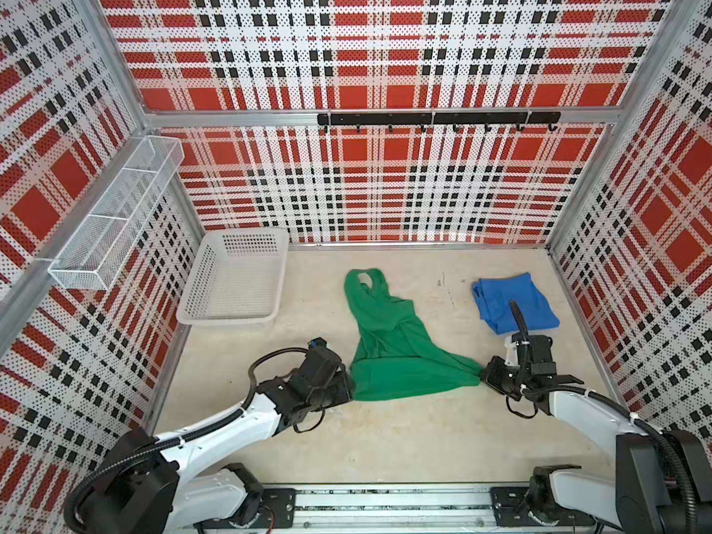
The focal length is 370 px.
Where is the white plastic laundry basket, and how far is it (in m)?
(236, 277), 1.152 m
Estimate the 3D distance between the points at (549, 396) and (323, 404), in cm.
41.2
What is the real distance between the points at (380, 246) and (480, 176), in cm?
40.1
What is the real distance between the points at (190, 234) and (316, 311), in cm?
49.4
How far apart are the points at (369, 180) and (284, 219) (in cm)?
31.8
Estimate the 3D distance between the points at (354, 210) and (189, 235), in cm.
53.9
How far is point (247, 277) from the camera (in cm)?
114.7
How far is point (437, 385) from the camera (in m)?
0.915
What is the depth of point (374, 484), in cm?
78.6
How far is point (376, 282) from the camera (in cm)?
111.9
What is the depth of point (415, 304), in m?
1.080
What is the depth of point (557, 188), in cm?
111.3
